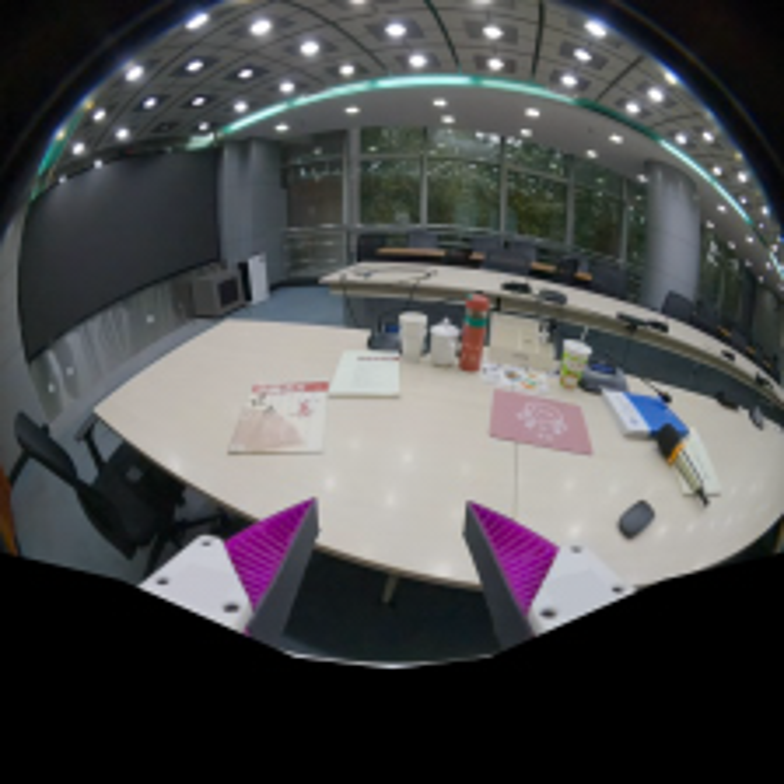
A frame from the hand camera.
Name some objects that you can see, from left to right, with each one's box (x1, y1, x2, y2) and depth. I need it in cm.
white notebook: [329, 350, 399, 396]; 86.7 cm
black office chair: [357, 234, 388, 262]; 418.5 cm
white lidded mug: [399, 312, 427, 360]; 86.9 cm
black office chair: [410, 231, 438, 248]; 420.9 cm
white lidded mug: [430, 318, 458, 368]; 86.3 cm
red thermos bottle: [458, 294, 490, 371]; 80.1 cm
black office chair: [483, 248, 532, 276]; 266.4 cm
red mouse pad: [490, 388, 592, 455]; 69.9 cm
black office chair: [508, 242, 536, 262]; 408.4 cm
black office chair: [553, 256, 581, 287]; 264.1 cm
white paper cup: [560, 340, 592, 388]; 74.9 cm
black office chair: [592, 266, 626, 301]; 267.6 cm

